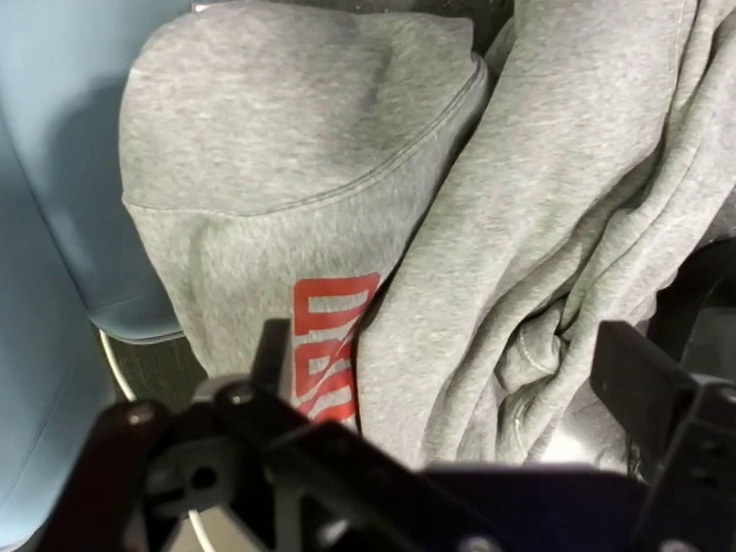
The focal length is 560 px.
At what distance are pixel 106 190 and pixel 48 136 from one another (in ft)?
0.251

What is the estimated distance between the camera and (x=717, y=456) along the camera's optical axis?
9.3 cm

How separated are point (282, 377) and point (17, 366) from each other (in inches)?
16.09

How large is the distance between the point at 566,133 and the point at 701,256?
0.293 metres

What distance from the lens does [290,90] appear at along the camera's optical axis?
0.271 metres

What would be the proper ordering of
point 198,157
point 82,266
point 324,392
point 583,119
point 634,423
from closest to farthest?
1. point 634,423
2. point 198,157
3. point 583,119
4. point 324,392
5. point 82,266

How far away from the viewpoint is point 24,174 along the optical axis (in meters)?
0.564

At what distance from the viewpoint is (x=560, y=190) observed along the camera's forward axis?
1.101 feet

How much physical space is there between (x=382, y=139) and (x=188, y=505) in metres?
0.219

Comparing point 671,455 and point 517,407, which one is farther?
point 517,407

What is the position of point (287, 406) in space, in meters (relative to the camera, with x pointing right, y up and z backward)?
(-0.016, -0.026, -0.111)

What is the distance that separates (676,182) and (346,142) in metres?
0.192

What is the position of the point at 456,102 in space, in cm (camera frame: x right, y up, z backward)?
(4.5, 8.9, -29.0)

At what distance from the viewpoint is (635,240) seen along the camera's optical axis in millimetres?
338

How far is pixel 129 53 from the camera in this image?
0.574 m

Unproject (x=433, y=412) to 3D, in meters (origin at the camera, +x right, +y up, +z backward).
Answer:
(0.047, -0.099, -0.411)

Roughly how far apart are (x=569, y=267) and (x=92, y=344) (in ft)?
1.600

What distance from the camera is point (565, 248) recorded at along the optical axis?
14.53 inches

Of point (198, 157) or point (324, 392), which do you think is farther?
point (324, 392)

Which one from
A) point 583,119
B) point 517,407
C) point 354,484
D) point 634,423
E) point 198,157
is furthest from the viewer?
point 517,407

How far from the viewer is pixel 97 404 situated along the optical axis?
537 millimetres

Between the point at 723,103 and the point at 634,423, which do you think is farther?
the point at 723,103

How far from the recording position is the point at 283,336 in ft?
0.469
